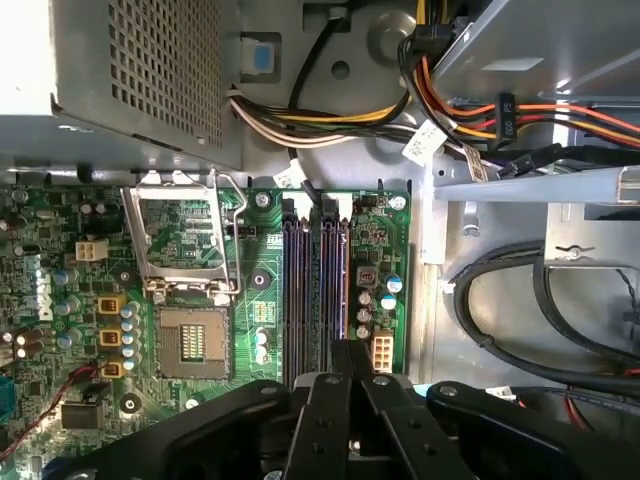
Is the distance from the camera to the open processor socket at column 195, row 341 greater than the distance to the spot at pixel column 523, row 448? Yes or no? Yes.
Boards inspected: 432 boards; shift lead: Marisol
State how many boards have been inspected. 432 boards
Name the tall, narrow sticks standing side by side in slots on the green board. Memory modules (RAM)
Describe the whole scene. The inside of an opened desktop computer is shown, with a green circuit board on the left and bundles of cables along the top and right of a grey metal case. A metal box with a grid of small holes sits at the upper left. A black gripper reaches in from the bottom of the view.
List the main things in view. Motherboard, processor socket, memory modules, cables, perforated metal box, metal case, black gripper
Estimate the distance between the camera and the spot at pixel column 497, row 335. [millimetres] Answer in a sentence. The camera is 235mm from the spot at pixel column 497, row 335.
